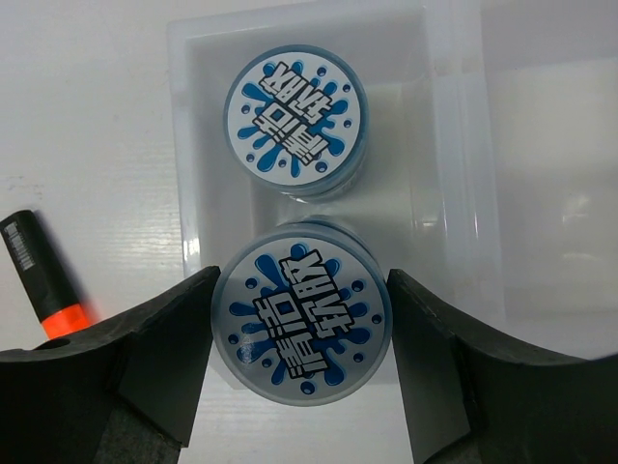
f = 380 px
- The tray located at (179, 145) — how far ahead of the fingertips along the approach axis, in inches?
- 2 in
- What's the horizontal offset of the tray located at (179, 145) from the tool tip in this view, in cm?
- 6 cm to the left
